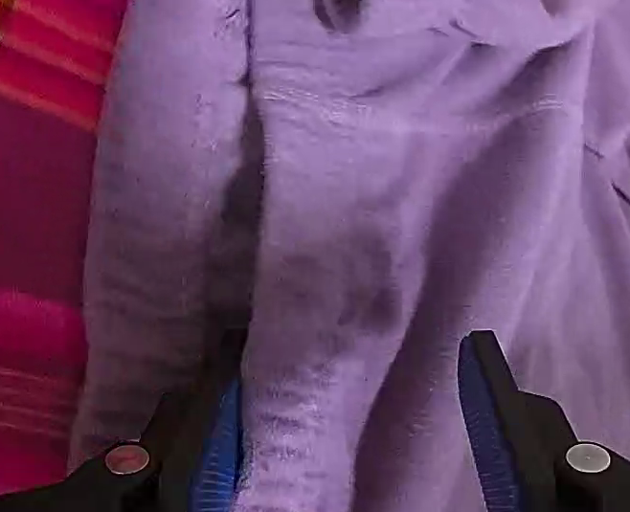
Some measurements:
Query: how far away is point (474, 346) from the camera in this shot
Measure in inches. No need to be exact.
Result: approx. 4 in
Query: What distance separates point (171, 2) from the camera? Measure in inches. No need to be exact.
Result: approx. 5 in
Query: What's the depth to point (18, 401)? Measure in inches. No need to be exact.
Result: approx. 4 in
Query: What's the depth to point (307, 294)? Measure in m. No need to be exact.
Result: approx. 0.13 m
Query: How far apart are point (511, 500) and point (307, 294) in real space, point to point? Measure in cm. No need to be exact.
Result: approx. 7 cm
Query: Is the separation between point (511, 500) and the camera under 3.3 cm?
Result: no
